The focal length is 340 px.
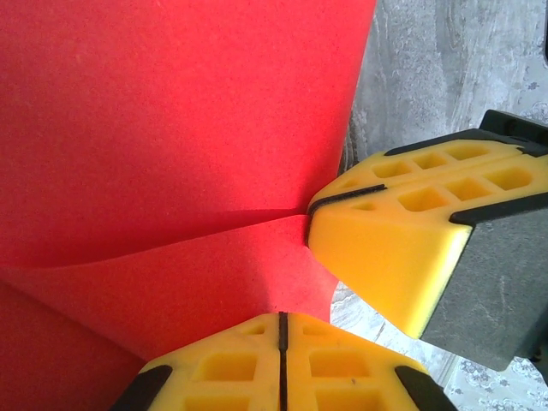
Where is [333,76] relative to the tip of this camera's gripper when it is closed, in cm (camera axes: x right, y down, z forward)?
(1.4, -7.2, 0.2)

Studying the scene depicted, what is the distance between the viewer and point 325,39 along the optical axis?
0.290 ft

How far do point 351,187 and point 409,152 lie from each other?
28 mm

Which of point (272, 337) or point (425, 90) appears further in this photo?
point (425, 90)

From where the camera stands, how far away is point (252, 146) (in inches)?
3.09

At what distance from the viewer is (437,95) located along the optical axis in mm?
184

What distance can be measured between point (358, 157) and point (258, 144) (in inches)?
2.21

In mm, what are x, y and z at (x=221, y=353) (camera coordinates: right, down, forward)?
(-12, 31, 70)

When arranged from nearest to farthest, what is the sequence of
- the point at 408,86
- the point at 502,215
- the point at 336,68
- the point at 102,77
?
1. the point at 102,77
2. the point at 502,215
3. the point at 336,68
4. the point at 408,86

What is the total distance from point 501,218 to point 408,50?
0.095m

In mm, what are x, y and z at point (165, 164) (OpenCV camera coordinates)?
(-21, -7, 61)

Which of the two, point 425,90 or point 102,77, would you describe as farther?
point 425,90

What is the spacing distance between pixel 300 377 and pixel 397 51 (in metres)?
0.124

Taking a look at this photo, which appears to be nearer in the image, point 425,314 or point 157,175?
point 157,175

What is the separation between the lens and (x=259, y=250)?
8.5 centimetres

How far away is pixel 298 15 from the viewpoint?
3.12 inches

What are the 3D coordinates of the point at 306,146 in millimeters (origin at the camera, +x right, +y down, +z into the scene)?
(8, -16, 93)

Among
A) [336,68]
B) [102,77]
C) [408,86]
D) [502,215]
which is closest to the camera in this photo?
[102,77]

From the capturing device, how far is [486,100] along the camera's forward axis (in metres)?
0.304

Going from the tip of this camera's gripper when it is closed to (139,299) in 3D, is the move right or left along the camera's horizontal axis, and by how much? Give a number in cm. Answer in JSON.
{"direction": "left", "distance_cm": 2.7}

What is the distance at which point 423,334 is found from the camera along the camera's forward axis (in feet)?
0.287

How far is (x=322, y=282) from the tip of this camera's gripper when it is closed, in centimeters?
2.7

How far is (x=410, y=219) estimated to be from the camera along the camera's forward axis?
8.0cm

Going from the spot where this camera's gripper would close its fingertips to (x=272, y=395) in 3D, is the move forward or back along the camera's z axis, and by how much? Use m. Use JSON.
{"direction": "back", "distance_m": 0.038}

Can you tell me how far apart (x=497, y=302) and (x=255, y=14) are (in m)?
0.090

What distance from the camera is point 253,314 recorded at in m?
0.088

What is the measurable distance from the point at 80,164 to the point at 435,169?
9.0 centimetres
